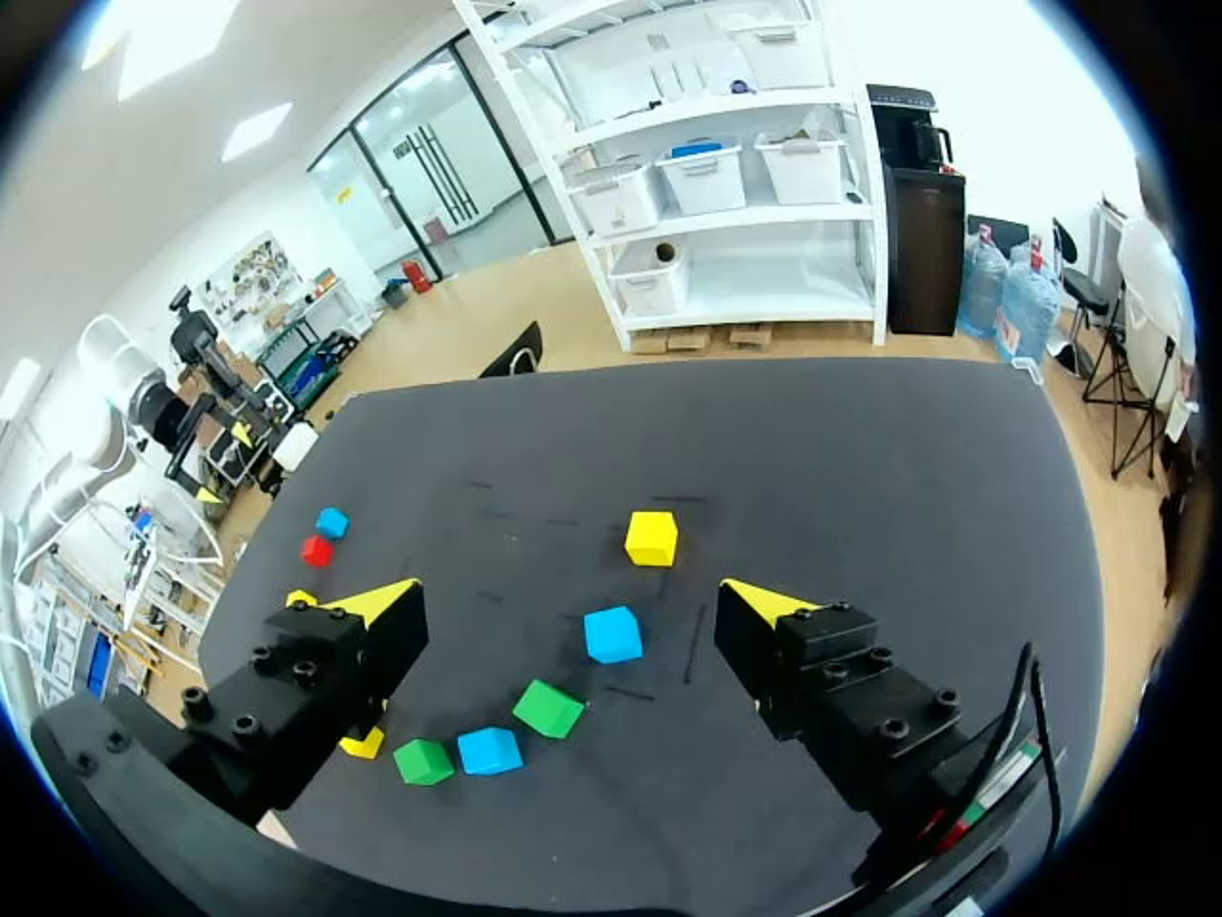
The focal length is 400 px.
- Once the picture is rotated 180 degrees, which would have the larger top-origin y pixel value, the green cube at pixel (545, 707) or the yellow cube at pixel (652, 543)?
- the yellow cube
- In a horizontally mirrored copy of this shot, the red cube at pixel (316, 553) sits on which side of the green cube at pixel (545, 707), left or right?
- right
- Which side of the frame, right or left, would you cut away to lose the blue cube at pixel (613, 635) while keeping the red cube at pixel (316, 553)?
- right
